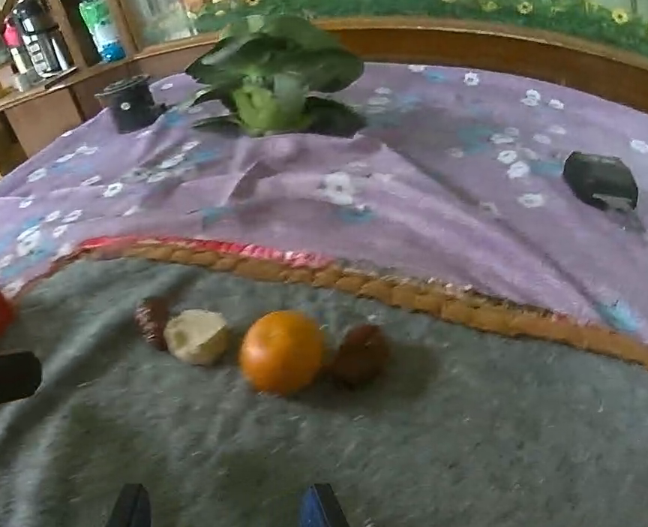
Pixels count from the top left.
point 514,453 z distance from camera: 155 millimeters
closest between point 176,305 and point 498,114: point 176,305
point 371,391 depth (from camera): 184 millimeters
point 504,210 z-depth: 296 millimeters
